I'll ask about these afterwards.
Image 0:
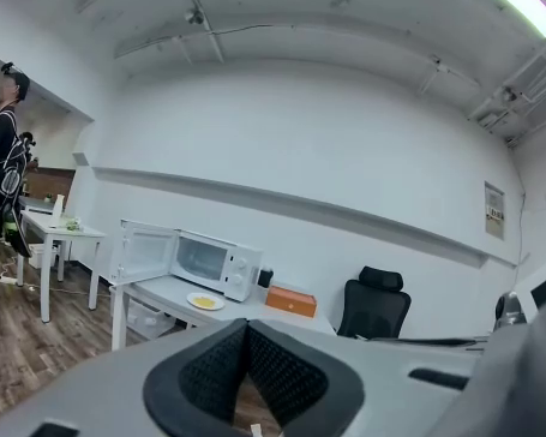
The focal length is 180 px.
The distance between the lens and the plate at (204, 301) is 2.1 feet.
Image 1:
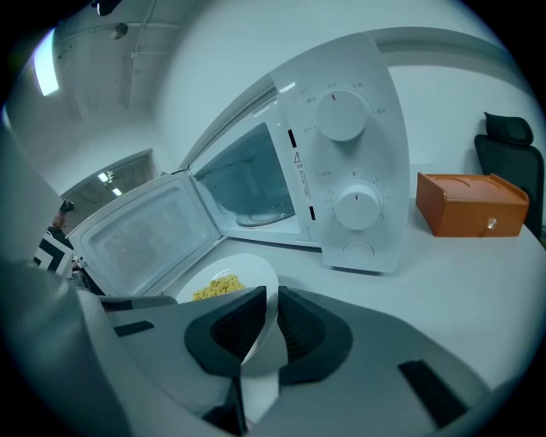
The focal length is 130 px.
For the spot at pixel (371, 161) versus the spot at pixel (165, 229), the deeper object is the spot at pixel (165, 229).
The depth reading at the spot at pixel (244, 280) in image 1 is 0.5 feet.
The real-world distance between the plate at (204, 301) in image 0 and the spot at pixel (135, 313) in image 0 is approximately 4.2 feet.
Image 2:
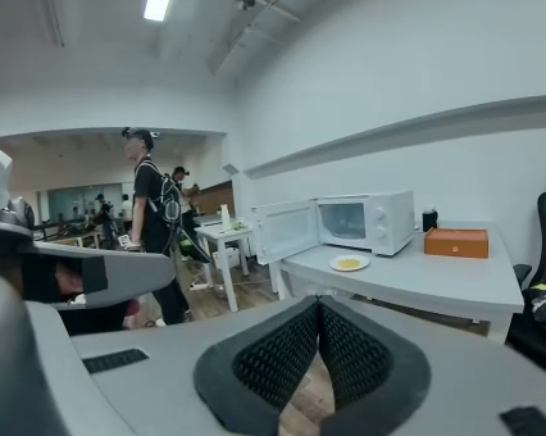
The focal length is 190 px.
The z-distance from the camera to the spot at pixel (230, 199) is 12.5 feet.
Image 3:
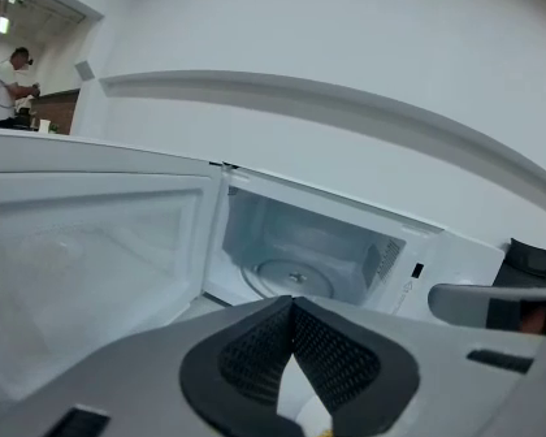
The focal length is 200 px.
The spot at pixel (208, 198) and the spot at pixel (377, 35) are 3.7 feet apart.
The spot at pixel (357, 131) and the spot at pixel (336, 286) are 2.8 feet apart.
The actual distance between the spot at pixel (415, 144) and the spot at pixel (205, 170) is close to 3.5 feet.
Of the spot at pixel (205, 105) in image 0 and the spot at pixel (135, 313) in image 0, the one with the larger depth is the spot at pixel (205, 105) in image 0.
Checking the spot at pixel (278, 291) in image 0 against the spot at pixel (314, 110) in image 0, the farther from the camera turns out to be the spot at pixel (314, 110) in image 0.
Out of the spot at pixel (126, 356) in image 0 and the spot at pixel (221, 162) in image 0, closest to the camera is the spot at pixel (126, 356) in image 0.
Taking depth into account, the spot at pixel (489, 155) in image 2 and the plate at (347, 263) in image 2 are 3.9 feet apart.
